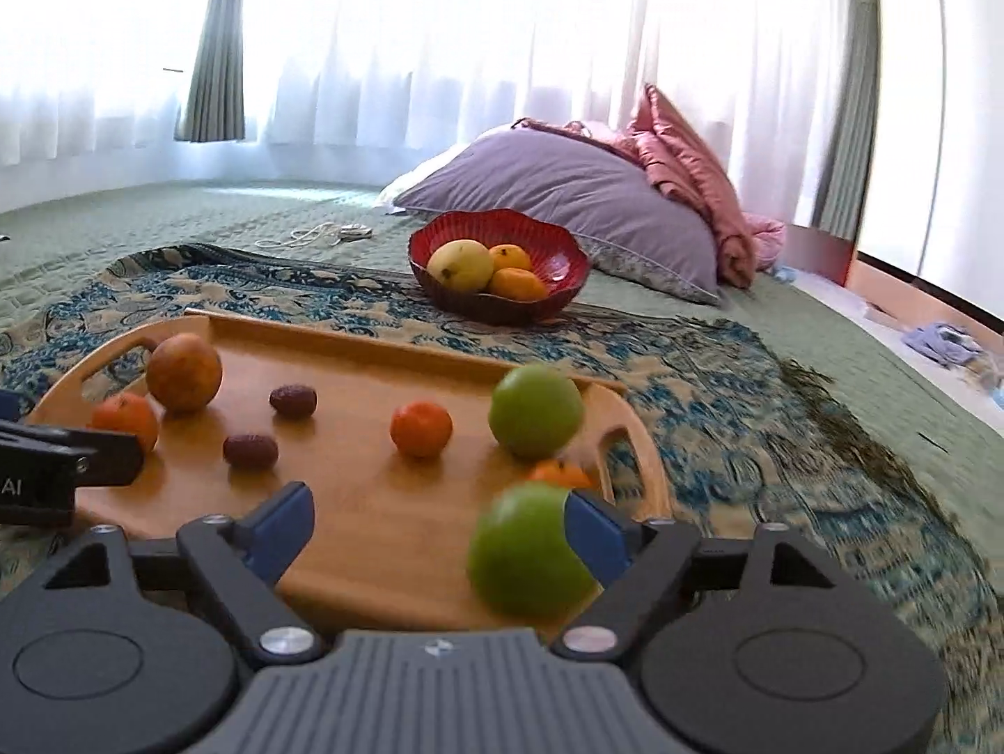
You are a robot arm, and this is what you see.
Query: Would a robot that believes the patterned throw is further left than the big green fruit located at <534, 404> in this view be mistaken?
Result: Yes.
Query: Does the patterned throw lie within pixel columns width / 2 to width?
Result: Yes.
